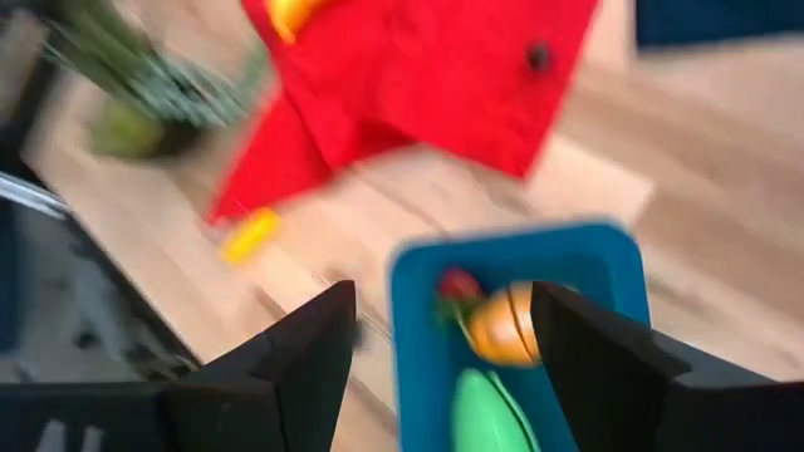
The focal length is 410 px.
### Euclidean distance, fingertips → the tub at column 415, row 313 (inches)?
5.5 inches.

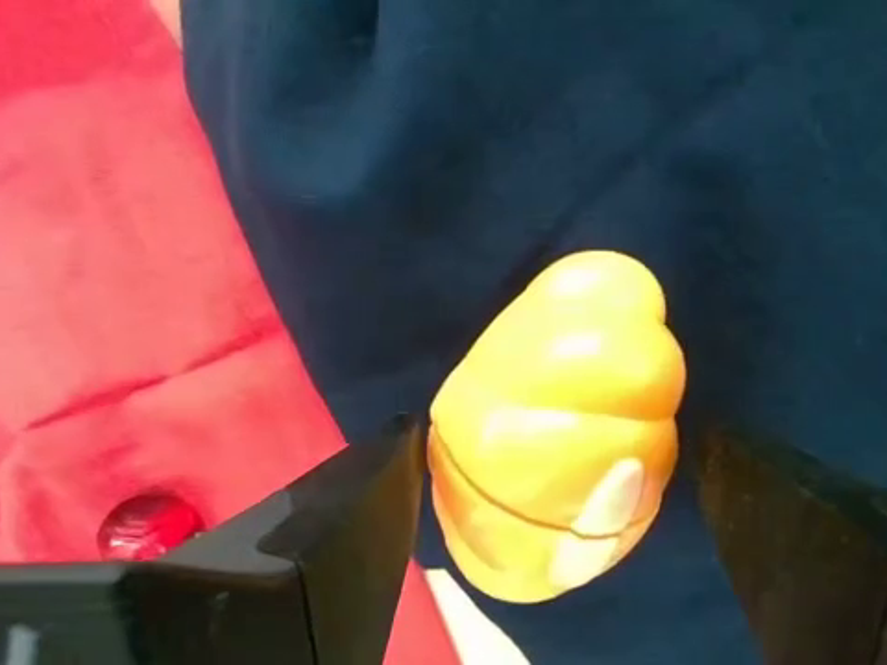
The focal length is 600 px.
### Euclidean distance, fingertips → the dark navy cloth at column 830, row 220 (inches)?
2.5 inches.

